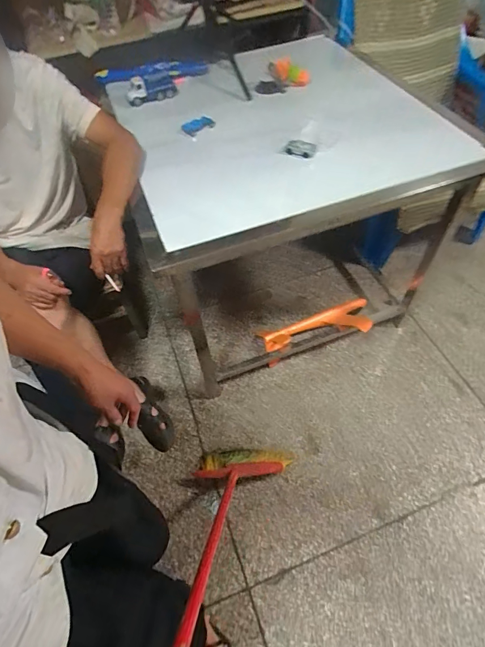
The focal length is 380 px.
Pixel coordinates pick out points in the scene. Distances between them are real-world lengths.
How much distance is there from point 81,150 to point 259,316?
0.80 metres

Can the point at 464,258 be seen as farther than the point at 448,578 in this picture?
Yes

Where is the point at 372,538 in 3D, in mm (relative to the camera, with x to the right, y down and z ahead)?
(360, 595, 1038)

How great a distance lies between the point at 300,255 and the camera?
167.1cm

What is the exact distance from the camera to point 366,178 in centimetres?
126.1

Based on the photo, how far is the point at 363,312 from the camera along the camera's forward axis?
1.46 metres

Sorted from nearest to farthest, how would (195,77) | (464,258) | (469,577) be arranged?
(469,577) < (195,77) < (464,258)

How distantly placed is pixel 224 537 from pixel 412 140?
48.77 inches

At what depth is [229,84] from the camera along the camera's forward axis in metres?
1.09

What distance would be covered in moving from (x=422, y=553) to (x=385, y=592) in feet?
0.48

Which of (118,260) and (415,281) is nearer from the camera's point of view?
(118,260)

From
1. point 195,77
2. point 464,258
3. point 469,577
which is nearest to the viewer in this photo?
point 469,577

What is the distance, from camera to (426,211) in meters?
1.36

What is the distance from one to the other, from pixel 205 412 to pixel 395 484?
624mm

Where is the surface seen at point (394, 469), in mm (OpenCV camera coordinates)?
(458, 441, 1135)

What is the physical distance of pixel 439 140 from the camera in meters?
1.03

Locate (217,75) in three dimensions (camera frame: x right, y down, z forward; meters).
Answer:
(-0.073, -0.738, 1.118)

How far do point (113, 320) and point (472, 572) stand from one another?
1.27m

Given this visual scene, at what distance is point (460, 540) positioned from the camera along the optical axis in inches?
40.09

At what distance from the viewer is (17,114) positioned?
2.876 feet

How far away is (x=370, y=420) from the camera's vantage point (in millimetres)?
1226

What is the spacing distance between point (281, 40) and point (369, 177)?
52.7 cm

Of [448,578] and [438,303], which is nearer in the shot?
[448,578]
